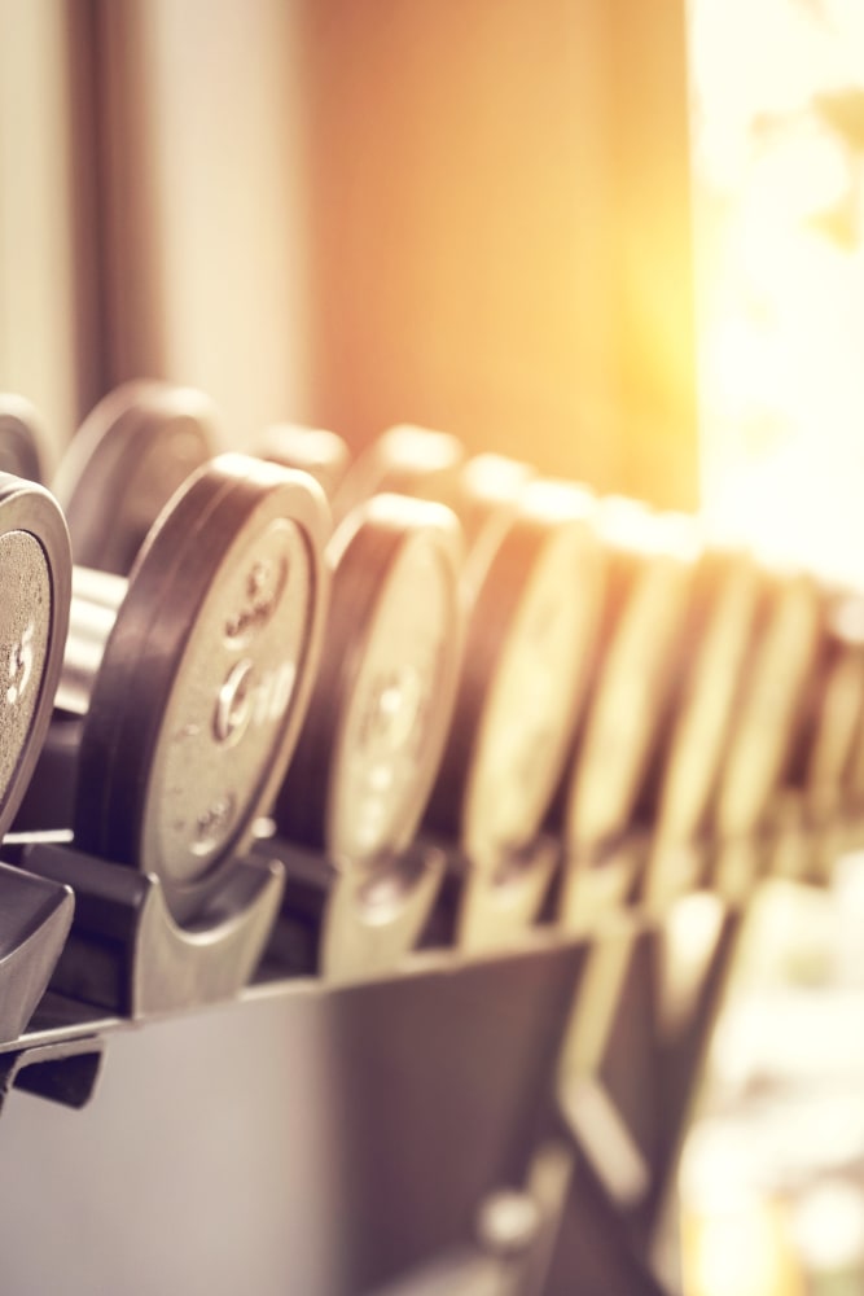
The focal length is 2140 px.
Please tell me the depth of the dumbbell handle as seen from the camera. ~73.5 centimeters
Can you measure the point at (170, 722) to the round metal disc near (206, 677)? ~2.4 centimeters
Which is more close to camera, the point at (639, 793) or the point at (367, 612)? the point at (367, 612)
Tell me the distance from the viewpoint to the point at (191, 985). ~72.5 centimeters
